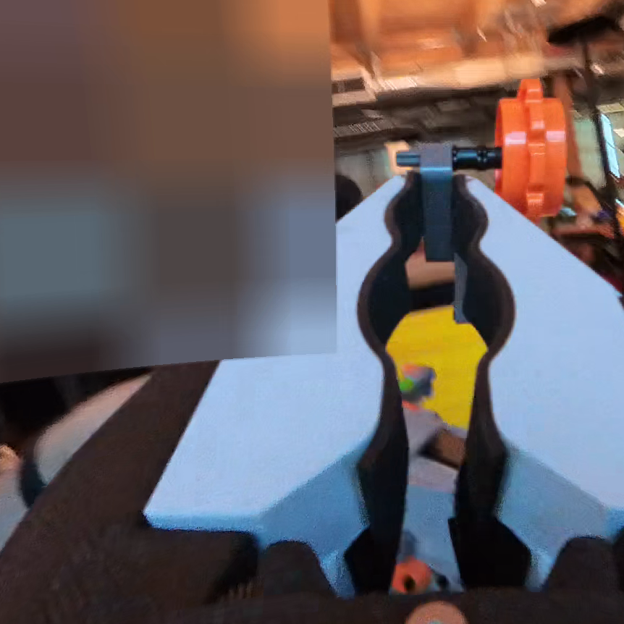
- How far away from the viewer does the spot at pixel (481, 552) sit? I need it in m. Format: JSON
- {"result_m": 0.196}
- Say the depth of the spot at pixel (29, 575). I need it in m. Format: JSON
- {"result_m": 0.071}
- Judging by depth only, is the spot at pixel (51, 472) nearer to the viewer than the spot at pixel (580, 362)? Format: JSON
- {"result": false}
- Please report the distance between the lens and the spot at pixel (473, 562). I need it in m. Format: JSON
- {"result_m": 0.198}
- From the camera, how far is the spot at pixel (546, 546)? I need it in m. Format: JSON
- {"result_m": 0.072}
